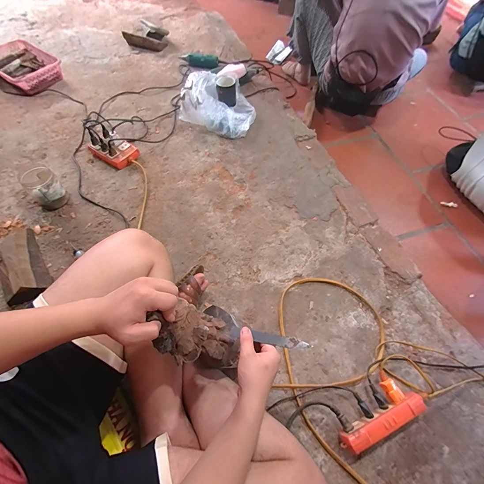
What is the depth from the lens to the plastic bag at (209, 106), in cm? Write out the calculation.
Opposite edges: (181, 90), (254, 119)
Actual size across the view ≈ 32.6 cm
Size in the image = √((254 - 181)² + (119 - 90)²) = 79 px
Focal length ≈ 270 px
Distance = focal length · actual size / size in the image = 270 · 32.6 / 79 = 111.4 cm
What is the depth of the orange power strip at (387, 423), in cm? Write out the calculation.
Opposite edges: (342, 446), (422, 398)
Actual size across the view ≈ 20.7 cm
Size in the image = √((422 - 342)² + (446 - 398)²) = 93 px
Distance = focal length · actual size / size in the image = 270 · 20.7 / 93 = 60.1 cm
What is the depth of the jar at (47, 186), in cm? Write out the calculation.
Opposite edges: (30, 169), (59, 208)
Actual size across the view ≈ 15.8 cm
Size in the image = √((59 - 30)² + (208 - 169)²) = 49 px
Distance = focal length · actual size / size in the image = 270 · 15.8 / 49 = 87.1 cm
